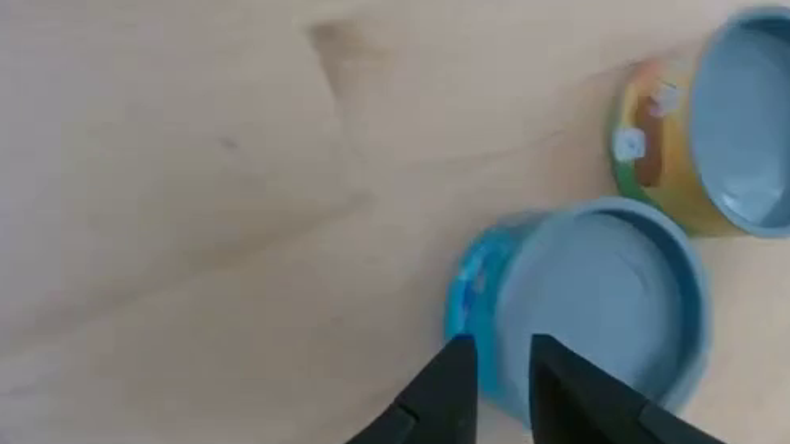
In its own camera frame, must the tool tip rise or drop to point straight at the can near [731, 116]?
Answer: Up.
The can near [731, 116] left of the gripper?
Answer: Nope.
From the tips of the fingers, how far forward along the approach axis is the can near [731, 116]?
Answer: 6.0 centimetres.
